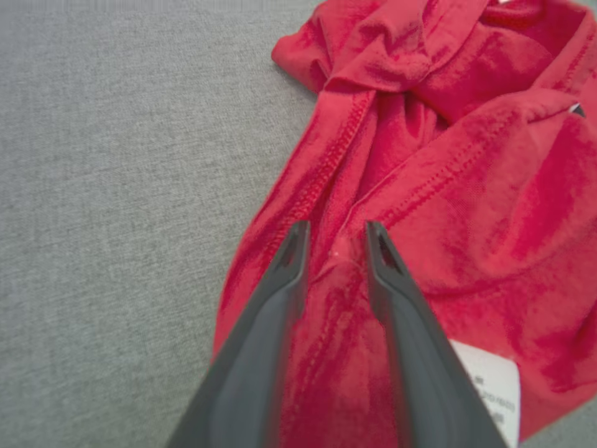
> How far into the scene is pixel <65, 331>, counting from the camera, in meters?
0.108
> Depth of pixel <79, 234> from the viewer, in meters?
0.122
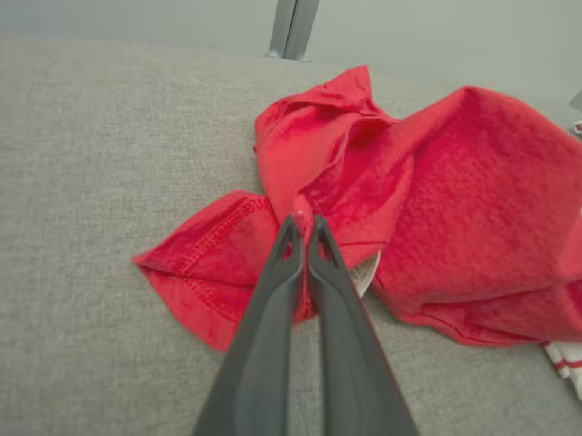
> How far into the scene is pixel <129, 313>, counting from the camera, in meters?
0.121
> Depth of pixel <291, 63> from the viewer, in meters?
0.289
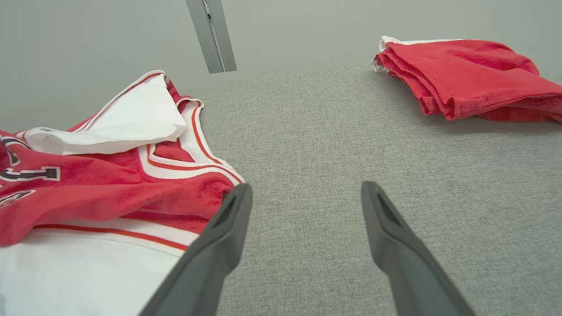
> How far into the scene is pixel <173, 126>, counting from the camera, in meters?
0.262
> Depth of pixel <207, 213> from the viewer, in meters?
0.181
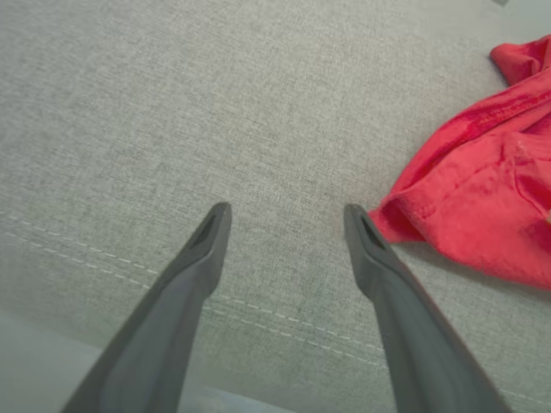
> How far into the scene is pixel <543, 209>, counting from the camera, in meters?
0.143
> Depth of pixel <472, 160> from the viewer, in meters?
0.141
